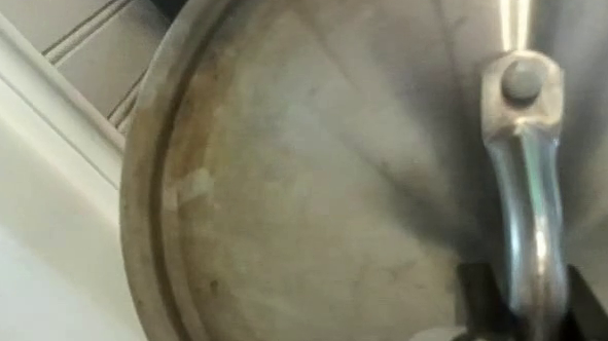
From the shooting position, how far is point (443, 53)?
169mm

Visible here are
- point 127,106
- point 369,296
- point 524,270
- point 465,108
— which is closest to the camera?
point 524,270

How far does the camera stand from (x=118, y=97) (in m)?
0.439

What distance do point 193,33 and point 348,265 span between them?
67 millimetres

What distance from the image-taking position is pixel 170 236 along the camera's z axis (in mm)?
198

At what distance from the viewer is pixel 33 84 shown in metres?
0.375

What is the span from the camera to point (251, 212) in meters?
0.193

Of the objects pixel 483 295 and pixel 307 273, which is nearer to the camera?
pixel 483 295

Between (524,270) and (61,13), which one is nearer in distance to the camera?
(524,270)

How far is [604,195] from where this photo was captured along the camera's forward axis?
0.172 m

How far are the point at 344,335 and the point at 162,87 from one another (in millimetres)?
77

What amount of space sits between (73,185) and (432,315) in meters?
0.237

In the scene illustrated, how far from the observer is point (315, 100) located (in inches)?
7.09

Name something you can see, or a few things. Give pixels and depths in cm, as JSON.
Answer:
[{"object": "handle", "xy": [528, 182], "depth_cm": 14.8}]

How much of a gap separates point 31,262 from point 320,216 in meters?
0.179

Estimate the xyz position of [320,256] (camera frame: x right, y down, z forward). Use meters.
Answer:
(0.004, 0.022, 0.191)

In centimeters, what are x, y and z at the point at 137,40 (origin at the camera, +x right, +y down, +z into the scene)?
(-10.5, -8.2, 50.3)

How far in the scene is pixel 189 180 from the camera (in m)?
0.193
